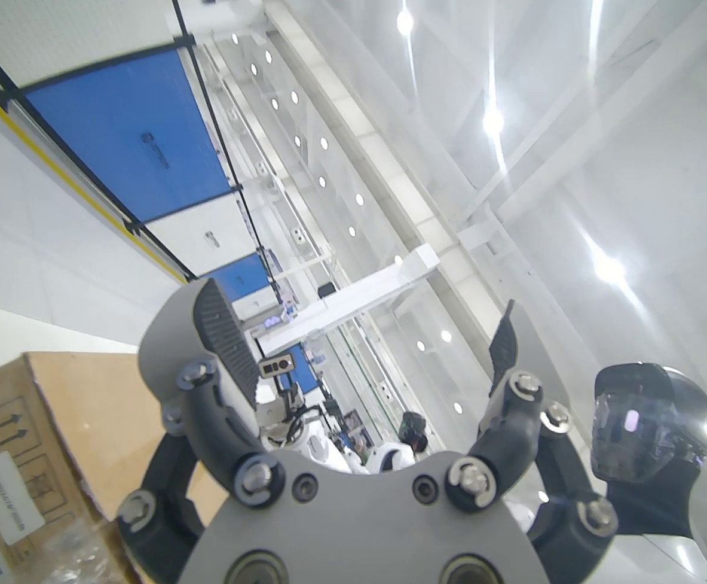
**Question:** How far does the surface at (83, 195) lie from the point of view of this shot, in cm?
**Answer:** Approximately 209.3 centimetres

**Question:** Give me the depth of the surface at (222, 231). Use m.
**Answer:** Approximately 3.377 metres

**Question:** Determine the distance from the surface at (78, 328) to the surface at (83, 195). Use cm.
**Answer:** Approximately 123.5 centimetres

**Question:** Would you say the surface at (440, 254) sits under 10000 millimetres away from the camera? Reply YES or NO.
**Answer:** YES

